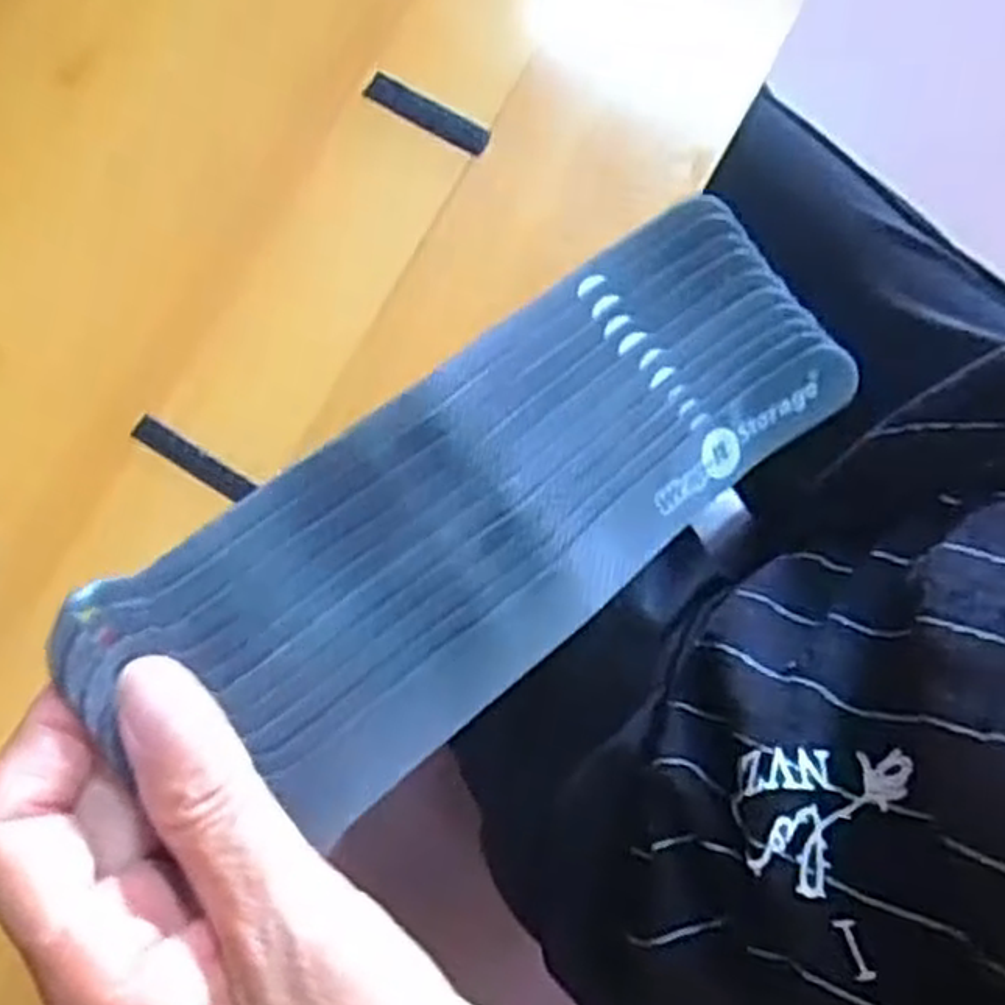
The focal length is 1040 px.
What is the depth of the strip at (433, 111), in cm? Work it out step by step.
Edge pixels: (368, 82), (487, 146)
True size ≈ 4.7 cm
Size in the image = √((487 − 368)² + (146 − 82)²) = 135 px
Distance = focal length × true size / size in the image = 1040 × 4.7 / 135 = 36.2 cm
